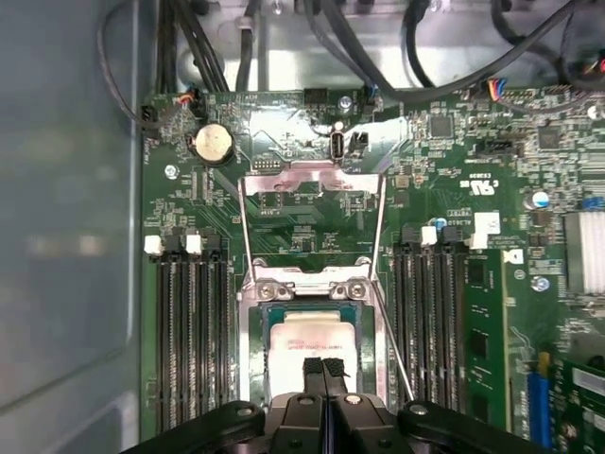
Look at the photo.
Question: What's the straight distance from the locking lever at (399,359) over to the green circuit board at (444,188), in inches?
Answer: approx. 3.7 inches

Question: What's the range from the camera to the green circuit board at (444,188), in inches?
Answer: approx. 7.9 inches

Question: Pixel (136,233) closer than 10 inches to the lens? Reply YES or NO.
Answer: YES

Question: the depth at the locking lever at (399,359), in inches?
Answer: approx. 7.6 inches

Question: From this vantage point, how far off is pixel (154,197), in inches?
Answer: approx. 7.9 inches

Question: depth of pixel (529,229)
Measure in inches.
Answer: approx. 7.8 inches

